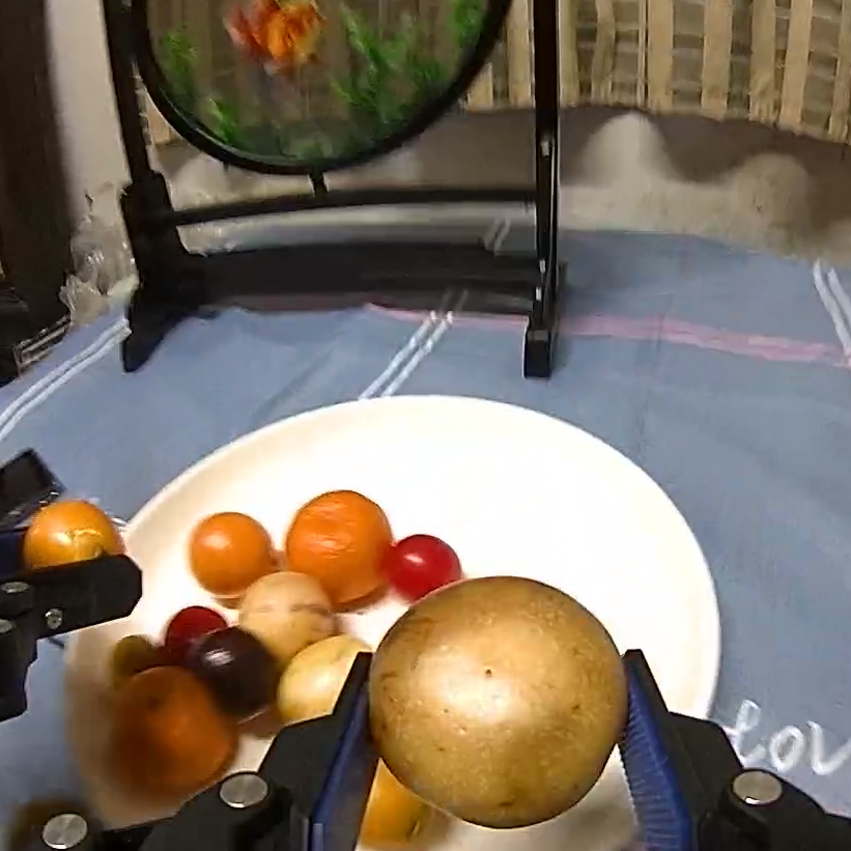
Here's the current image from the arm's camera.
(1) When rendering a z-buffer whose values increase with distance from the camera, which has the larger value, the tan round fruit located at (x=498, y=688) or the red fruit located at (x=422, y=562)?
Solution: the red fruit
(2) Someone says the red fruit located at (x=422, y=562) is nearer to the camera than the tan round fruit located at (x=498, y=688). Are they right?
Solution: no
